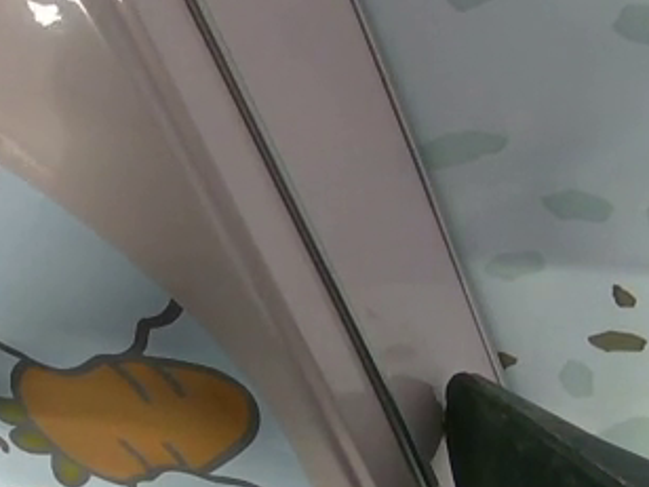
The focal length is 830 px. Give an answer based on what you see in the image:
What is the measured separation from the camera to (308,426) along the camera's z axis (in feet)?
0.378

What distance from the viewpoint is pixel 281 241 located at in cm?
10.5

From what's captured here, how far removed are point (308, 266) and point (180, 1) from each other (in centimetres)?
3.8

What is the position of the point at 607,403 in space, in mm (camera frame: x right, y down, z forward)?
(61, 35, 187)

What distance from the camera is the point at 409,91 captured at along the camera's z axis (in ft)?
0.496

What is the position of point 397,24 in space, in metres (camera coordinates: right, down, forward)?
(0.012, -0.036, 0.144)

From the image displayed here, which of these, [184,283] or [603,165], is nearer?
[184,283]

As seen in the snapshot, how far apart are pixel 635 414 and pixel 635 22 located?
0.090m

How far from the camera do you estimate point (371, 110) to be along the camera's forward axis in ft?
0.452

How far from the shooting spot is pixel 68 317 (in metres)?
0.116

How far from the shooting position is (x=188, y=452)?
0.128m

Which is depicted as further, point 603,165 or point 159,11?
point 603,165

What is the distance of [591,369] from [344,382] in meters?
0.085

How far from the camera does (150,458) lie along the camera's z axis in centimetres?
13.3

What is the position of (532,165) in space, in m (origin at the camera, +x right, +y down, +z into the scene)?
(0.036, -0.014, 0.154)

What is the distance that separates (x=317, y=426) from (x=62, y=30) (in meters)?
0.062

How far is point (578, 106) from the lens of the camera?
0.476 feet

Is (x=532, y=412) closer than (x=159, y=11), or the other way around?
(x=159, y=11)

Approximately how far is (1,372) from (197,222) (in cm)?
5.6

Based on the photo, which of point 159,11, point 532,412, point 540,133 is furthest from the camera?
point 540,133

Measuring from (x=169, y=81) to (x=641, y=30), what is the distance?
0.262 feet

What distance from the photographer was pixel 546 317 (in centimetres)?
17.6

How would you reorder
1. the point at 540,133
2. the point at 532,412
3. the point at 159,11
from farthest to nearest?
the point at 540,133
the point at 532,412
the point at 159,11
